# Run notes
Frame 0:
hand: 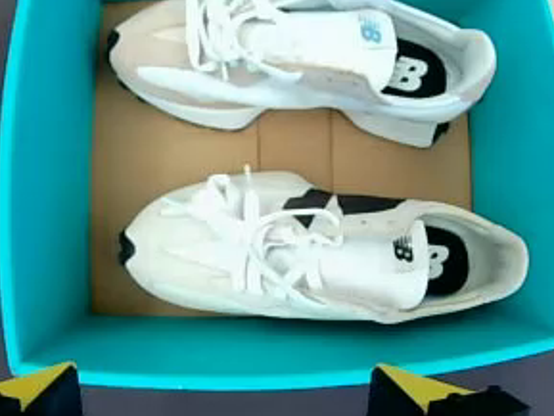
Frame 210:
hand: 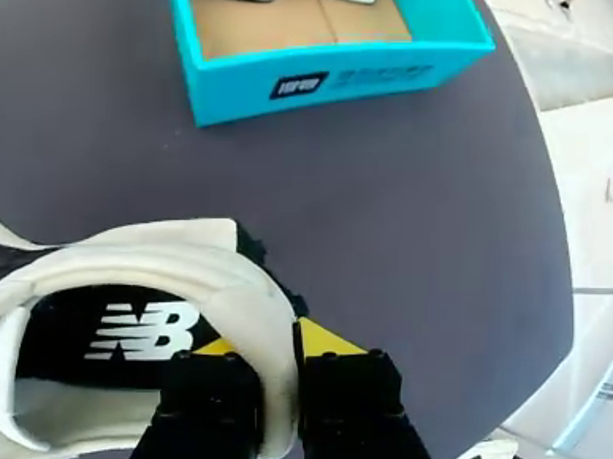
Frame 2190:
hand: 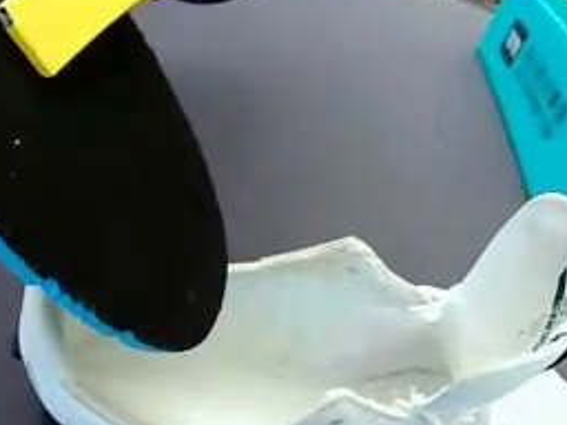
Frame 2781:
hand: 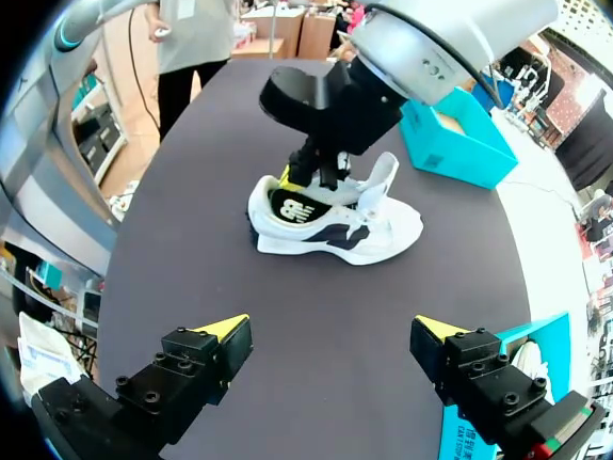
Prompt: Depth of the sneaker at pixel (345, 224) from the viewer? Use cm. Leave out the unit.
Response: 30.1

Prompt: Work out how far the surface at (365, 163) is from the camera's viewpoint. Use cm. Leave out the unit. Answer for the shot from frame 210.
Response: 41.9

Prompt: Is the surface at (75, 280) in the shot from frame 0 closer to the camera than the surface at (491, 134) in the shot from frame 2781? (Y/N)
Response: Y.

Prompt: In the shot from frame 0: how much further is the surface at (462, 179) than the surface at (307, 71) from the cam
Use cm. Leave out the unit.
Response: 12.8

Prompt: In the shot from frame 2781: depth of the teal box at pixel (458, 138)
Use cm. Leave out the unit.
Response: 37.8

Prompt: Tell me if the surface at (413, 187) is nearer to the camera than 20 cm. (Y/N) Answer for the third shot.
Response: N.

